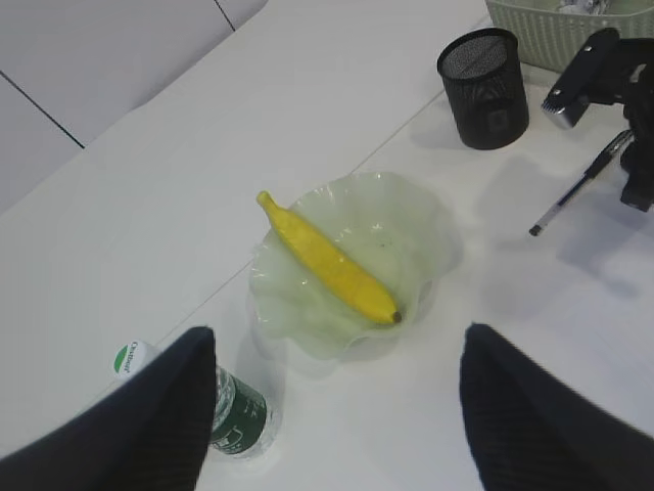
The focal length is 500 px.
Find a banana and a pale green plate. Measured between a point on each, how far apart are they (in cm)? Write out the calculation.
Banana: pixel (339, 273), depth ≈ 52.5 cm
Pale green plate: pixel (391, 225), depth ≈ 56.4 cm
Gap in the image plane ≈ 7.8 cm
Depth gap = 56.4 − 52.5 = 3.9 cm
Distance = √(gap in the image plane² + depth gap²) = √(7.8² + 3.9²) = 8.7 cm
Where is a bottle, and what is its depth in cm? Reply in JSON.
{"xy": [243, 429], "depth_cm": 43.9}
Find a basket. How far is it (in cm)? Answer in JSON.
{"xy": [550, 36], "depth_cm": 57.5}
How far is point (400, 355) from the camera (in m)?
0.48
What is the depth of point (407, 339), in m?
0.49
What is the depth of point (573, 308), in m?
0.44
